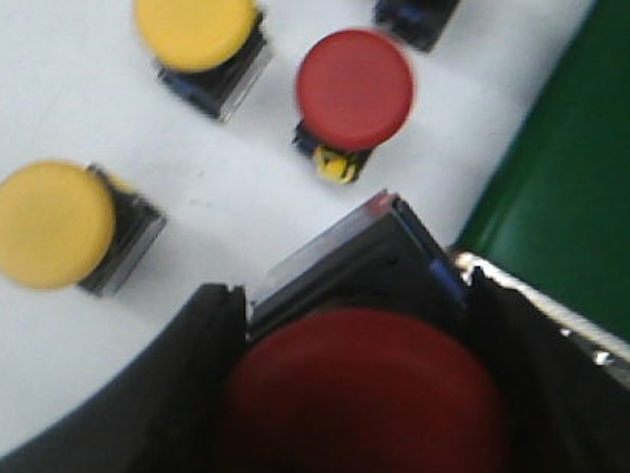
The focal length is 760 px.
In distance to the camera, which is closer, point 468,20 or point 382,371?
point 382,371

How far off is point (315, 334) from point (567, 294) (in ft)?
0.53

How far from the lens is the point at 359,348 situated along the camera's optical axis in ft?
0.31

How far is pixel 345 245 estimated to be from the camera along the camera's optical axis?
0.413 feet

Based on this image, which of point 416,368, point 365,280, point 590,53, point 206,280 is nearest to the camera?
point 416,368

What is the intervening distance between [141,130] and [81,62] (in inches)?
1.49

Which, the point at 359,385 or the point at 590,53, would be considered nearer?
the point at 359,385

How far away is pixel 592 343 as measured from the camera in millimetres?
238

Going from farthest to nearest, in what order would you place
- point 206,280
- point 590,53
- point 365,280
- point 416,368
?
point 206,280 > point 590,53 > point 365,280 > point 416,368

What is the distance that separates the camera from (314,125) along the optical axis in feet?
0.79

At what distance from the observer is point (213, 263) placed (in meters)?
0.31

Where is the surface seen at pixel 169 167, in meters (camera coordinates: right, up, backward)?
(-0.059, 0.028, -0.311)

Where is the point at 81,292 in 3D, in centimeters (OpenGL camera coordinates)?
(-9.2, -2.2, -31.1)

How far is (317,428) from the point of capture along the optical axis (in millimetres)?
95

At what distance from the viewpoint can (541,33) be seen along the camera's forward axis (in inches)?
12.16

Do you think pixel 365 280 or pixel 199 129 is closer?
pixel 365 280

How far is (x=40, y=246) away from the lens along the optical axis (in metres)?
0.23

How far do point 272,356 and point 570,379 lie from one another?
36 mm

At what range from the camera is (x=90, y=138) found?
0.31 meters

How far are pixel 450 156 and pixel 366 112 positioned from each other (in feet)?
0.27

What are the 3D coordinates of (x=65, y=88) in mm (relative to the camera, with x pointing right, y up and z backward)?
(-101, 60, -314)

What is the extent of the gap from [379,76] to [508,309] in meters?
0.15
